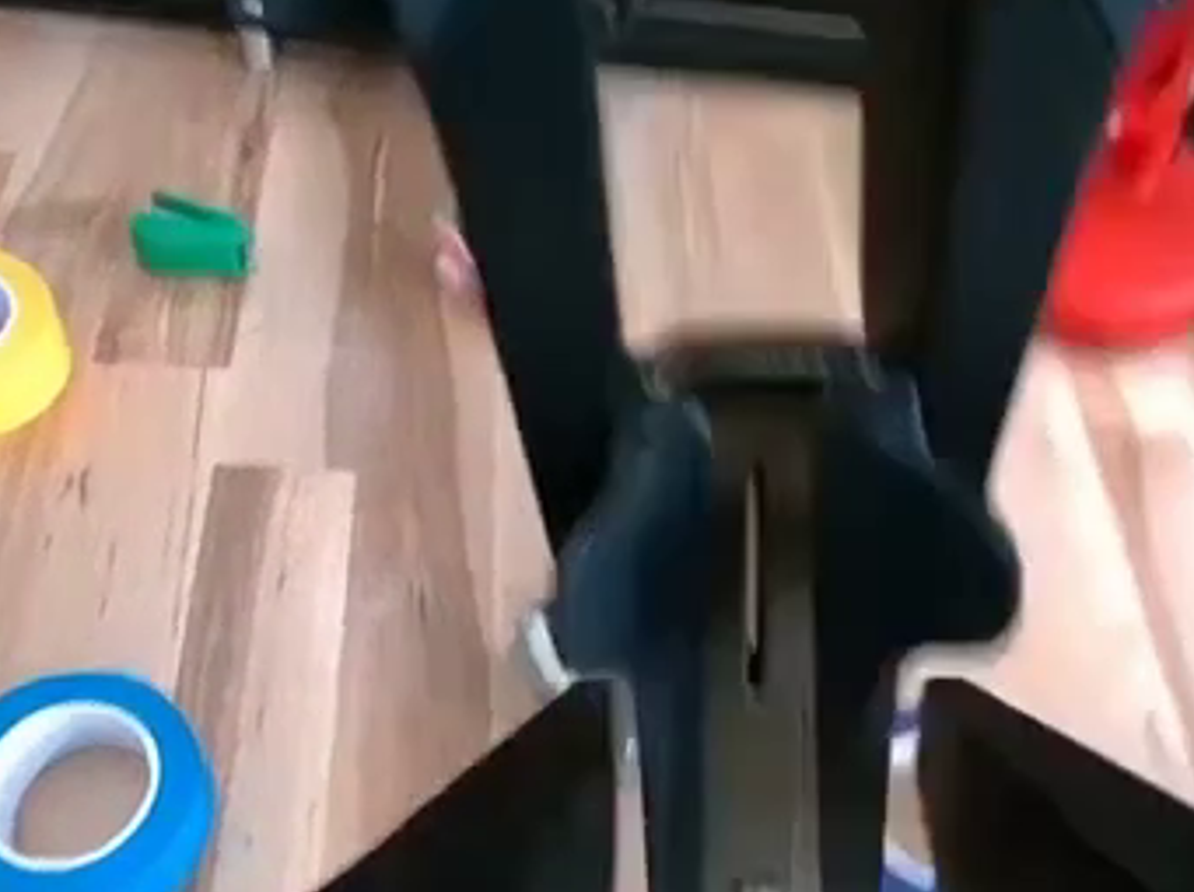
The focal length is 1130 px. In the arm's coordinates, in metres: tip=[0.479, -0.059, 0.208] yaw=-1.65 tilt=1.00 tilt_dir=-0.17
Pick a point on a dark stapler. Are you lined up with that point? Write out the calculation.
Dark stapler: at (754, 711)
Where the gripper would land if it went straight down: (790, 718)
Error right in the picture: about -0.006 m
Error up in the picture: about -0.008 m
Picture right, in the arm's axes = (cos(yaw), sin(yaw)) = (cos(-1.65), sin(-1.65)) = (-0.079, -0.997)
Picture up, in the arm's axes = (-sin(yaw), cos(yaw)) = (0.997, -0.079)
Move = error right * picture right + error up * picture up = -0.006 * (-0.079, -0.997) + (-0.008) * (0.997, -0.079) = (-0.008, 0.007) m
Goal = tip + move = (0.479, -0.059) + (-0.008, 0.007) = (0.471, -0.052) m
Length of the move = sqrt((-0.008)^2 + 0.007^2) = 0.011 m
Lined up (within 0.02 m)? 0.011 < 0.02, so yes
